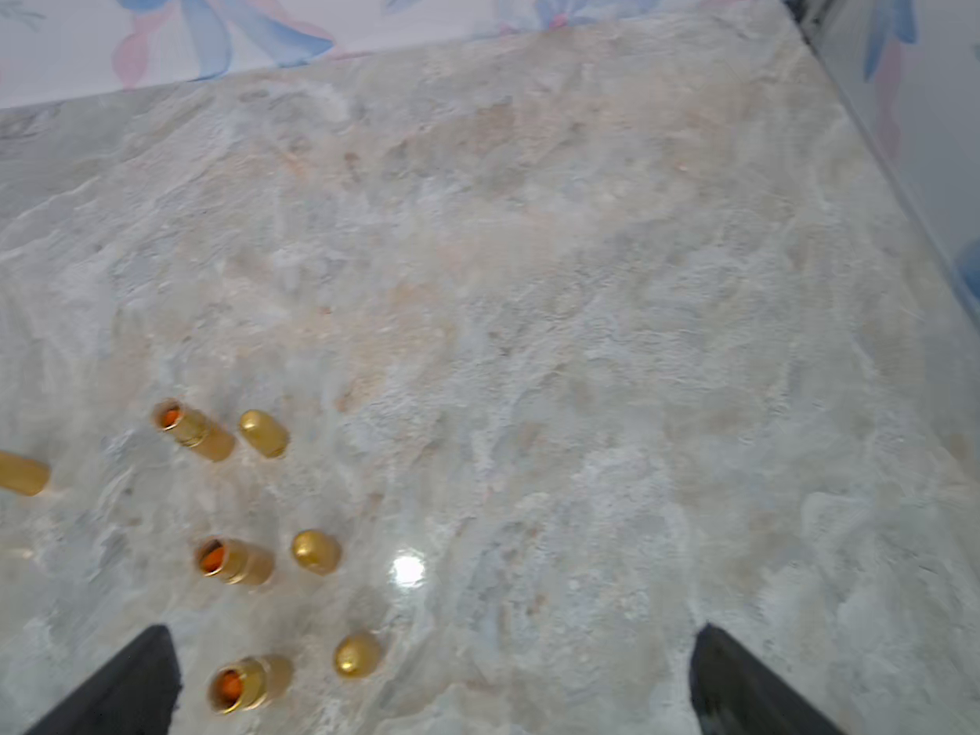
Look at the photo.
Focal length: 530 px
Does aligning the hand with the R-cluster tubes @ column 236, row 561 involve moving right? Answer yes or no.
no
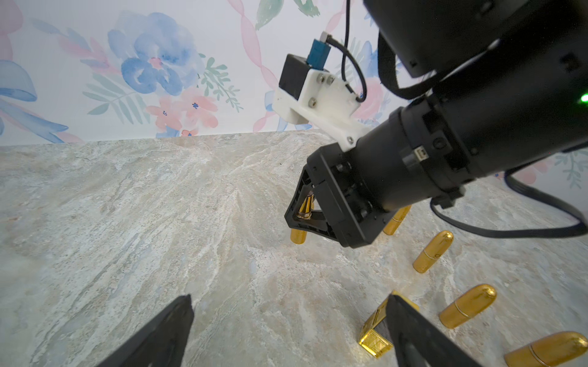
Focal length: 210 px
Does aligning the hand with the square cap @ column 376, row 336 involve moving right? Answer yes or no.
yes
